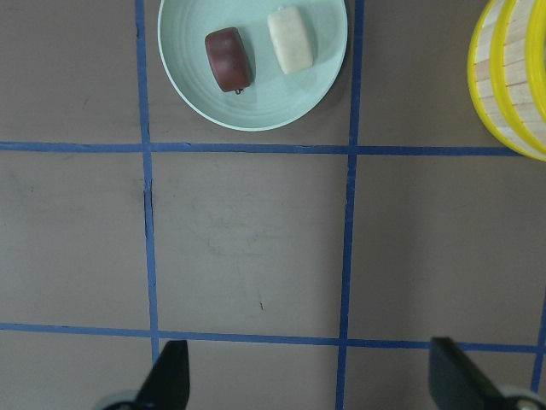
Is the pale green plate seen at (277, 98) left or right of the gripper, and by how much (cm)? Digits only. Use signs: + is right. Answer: -1.0
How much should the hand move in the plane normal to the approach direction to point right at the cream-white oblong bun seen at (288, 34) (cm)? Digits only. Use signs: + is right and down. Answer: [0.1, -20.8]
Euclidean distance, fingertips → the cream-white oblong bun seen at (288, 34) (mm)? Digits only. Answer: 343
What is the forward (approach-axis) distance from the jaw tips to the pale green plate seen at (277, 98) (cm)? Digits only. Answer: 29.6
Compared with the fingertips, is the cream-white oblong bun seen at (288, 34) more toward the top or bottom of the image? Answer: top
